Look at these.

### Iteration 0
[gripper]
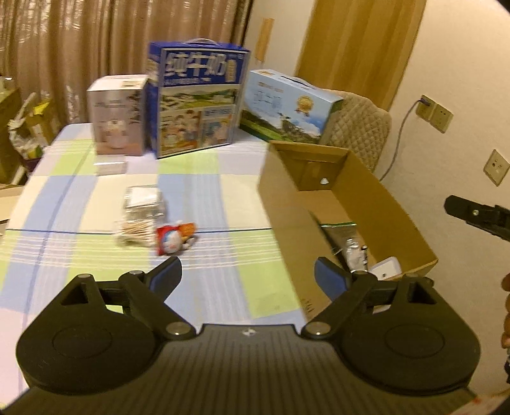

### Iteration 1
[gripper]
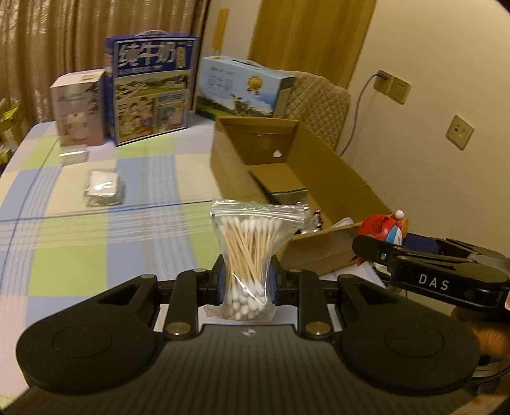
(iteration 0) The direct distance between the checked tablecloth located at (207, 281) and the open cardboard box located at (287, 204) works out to 176 mm.
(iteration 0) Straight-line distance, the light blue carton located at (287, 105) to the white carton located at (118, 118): 439 mm.
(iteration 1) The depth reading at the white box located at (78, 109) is 429 mm.
